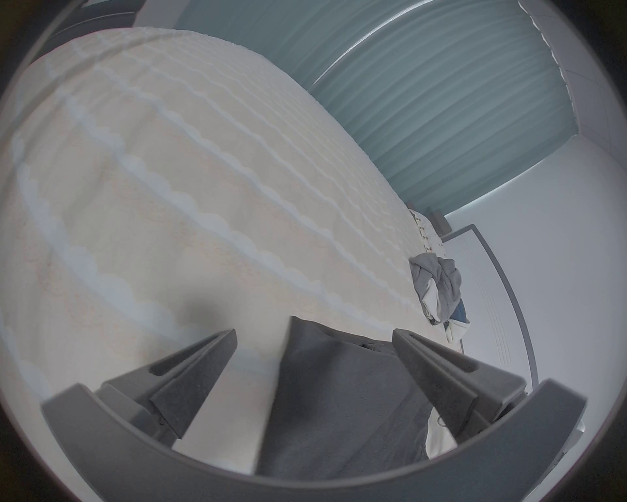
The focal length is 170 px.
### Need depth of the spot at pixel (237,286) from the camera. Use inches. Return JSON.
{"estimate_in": 4.5}

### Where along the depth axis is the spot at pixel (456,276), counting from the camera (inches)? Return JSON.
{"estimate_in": 17.3}

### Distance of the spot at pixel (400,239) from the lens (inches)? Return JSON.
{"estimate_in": 20.8}

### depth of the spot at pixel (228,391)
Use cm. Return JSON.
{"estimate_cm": 7.8}

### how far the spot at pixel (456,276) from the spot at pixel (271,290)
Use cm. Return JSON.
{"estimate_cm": 58.7}

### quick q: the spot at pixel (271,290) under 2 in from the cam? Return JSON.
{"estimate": false}

